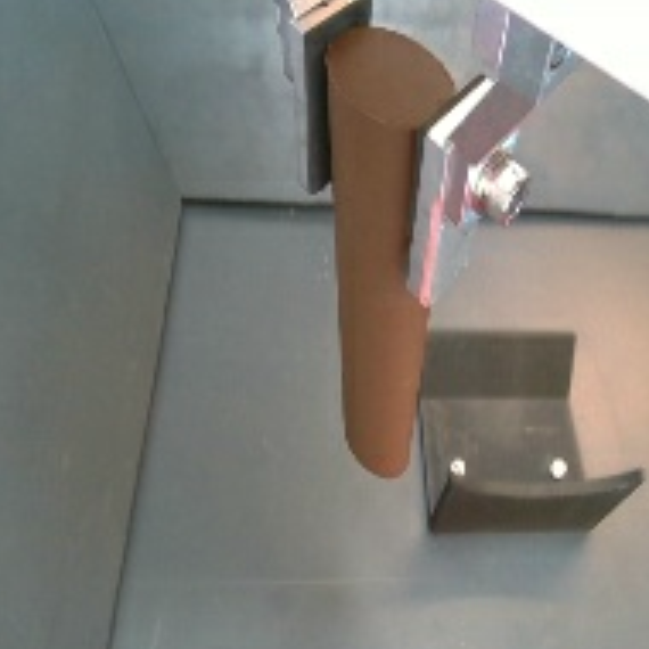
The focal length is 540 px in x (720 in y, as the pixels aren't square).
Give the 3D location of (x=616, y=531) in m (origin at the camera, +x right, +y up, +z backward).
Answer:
(0.213, -0.113, -0.379)

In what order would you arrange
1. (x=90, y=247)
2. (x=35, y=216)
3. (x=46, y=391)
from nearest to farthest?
1. (x=46, y=391)
2. (x=35, y=216)
3. (x=90, y=247)

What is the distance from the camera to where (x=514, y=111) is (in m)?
0.104

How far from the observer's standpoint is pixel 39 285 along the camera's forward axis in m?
0.359

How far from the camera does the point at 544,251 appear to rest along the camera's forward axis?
48.5 cm

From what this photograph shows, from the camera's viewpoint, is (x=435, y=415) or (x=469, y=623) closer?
(x=469, y=623)

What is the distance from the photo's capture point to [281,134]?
479mm

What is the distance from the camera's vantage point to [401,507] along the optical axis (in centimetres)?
38.4

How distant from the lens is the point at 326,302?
1.495ft

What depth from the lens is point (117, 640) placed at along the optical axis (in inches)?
13.57

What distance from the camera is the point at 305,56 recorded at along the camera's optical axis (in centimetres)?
13.2

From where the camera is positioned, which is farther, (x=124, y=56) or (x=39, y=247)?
(x=124, y=56)

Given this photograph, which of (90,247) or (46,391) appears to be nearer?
(46,391)

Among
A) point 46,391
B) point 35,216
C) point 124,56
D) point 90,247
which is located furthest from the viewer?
point 124,56

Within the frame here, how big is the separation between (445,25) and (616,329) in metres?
0.245

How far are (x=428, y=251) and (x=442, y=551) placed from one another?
0.282 metres

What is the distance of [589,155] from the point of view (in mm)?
471

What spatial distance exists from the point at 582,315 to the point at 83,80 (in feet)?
1.446

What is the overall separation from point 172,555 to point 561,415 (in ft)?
0.978

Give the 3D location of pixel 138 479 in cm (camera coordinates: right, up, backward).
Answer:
(-13.3, -8.4, -38.9)

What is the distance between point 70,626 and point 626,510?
38.1 cm

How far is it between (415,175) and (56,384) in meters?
0.302

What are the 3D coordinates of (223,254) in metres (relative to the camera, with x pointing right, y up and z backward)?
(-0.088, 0.046, -0.475)
